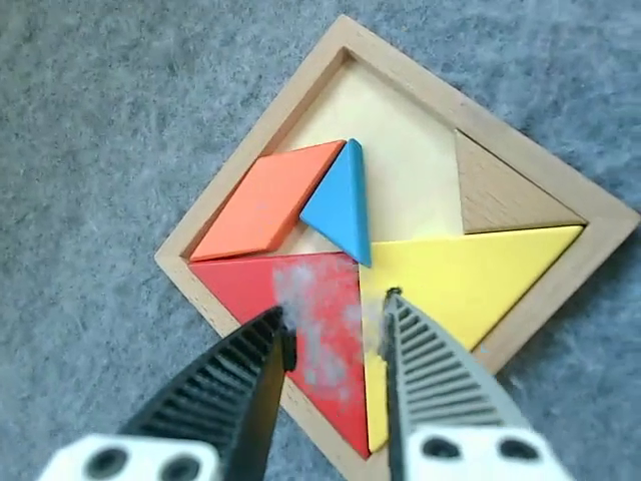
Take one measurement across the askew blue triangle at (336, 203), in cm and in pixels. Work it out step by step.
Actual size ≈ 2.2 cm
Endpoints: (305, 206), (367, 202)
Size in the image = sqrt((367 - 305)^2 + (206 - 202)^2) = 62 px
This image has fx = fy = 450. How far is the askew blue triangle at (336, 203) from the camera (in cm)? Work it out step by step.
Distance = focal length * actual size / size in the image = 450 * 2.2 / 62 = 16.0 cm
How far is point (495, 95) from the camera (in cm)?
15.0
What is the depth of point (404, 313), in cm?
11.2
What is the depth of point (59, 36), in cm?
22.7
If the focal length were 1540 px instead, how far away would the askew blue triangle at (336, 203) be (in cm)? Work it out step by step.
Distance = focal length * actual size / size in the image = 1540 * 2.2 / 62 = 54.6 cm
